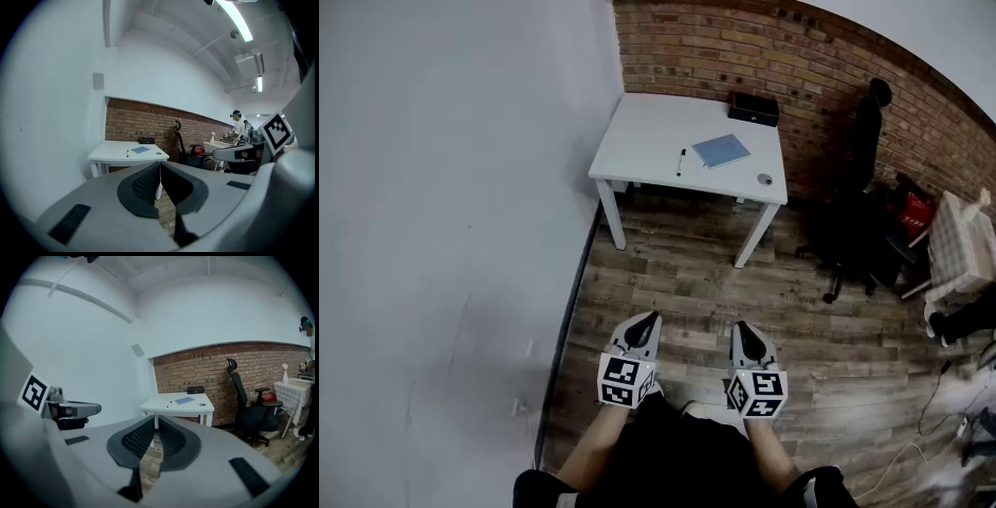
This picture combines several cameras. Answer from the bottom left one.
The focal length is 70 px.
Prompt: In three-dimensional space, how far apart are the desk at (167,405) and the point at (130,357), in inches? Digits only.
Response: 34.5

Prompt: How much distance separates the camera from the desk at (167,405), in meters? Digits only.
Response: 0.788

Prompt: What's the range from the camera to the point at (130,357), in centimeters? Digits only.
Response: 109.9

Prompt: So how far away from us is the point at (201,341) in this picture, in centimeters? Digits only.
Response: 87.3

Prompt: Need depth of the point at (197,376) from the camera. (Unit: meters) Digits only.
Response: 1.077

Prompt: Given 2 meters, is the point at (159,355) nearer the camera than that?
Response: Yes.

